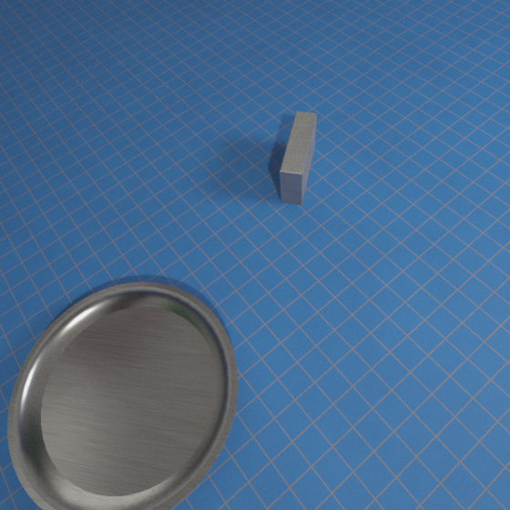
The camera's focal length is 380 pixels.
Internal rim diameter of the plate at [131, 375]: 0.138 meters
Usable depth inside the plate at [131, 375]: 0.010 meters
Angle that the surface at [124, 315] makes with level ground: 0 deg
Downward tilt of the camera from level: 61 deg
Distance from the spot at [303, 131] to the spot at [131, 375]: 0.214 meters
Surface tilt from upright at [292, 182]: 0 deg
